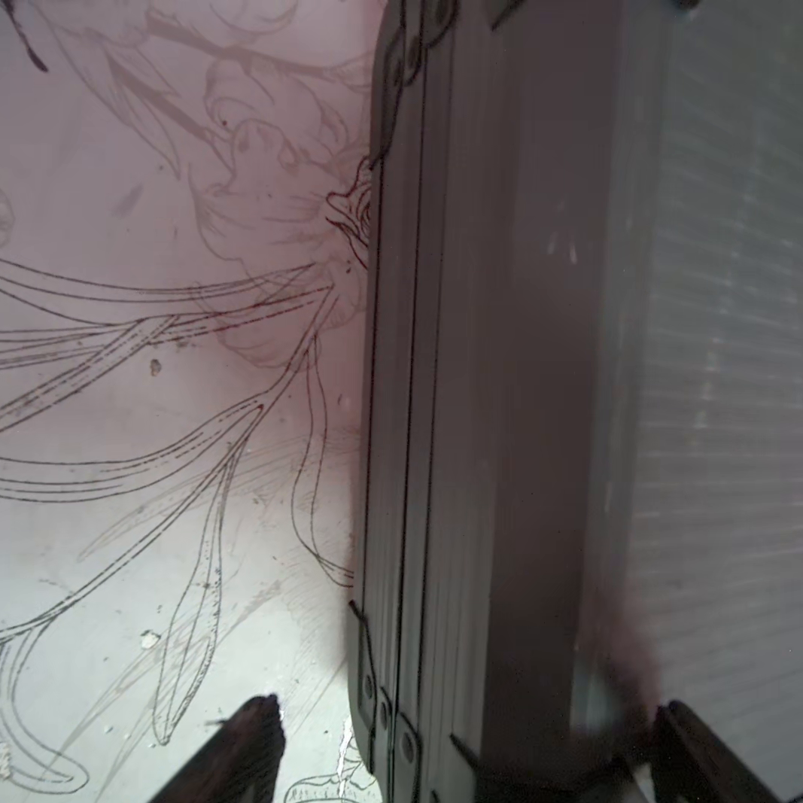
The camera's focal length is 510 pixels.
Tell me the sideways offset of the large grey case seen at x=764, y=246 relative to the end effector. Right 5.7cm.
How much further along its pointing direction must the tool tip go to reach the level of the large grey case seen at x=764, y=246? ~4.0cm.
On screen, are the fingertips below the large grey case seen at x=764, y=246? Yes.
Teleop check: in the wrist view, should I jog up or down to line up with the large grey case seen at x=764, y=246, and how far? Up 7.6cm.
